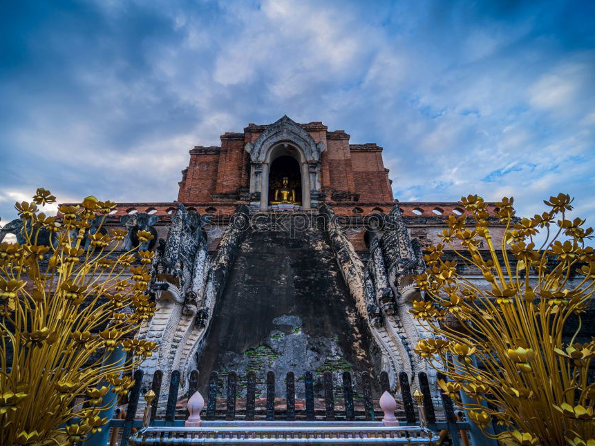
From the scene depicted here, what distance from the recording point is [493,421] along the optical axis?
225 cm

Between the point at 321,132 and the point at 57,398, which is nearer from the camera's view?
the point at 57,398

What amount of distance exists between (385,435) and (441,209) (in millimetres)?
10000

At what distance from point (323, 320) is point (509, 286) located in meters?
4.08

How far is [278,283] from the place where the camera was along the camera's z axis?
6.84 m

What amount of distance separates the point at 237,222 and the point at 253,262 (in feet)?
6.18

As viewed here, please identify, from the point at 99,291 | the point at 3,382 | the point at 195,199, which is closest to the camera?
the point at 3,382

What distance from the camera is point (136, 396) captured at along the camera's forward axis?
2430mm

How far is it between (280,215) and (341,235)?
10.9ft

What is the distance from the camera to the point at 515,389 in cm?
157

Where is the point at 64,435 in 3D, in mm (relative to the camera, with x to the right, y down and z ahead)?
(-1372, 1248, 1689)

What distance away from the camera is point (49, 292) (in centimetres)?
186

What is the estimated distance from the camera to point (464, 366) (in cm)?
195

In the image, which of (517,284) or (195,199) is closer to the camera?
(517,284)

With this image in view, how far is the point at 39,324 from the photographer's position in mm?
1752

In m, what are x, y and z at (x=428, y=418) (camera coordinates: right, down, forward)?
(0.98, 1.48, 2.33)

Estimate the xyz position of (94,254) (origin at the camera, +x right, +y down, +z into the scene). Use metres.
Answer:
(-4.89, 0.75, 6.94)

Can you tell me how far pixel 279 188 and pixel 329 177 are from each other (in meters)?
2.94

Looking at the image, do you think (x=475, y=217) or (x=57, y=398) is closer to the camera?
(x=57, y=398)

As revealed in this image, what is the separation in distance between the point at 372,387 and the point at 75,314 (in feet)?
13.4

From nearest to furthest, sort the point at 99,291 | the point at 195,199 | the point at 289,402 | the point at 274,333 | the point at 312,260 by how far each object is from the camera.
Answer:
the point at 99,291
the point at 289,402
the point at 274,333
the point at 312,260
the point at 195,199

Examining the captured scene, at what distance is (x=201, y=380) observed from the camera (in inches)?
173

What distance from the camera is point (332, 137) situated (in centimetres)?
1674
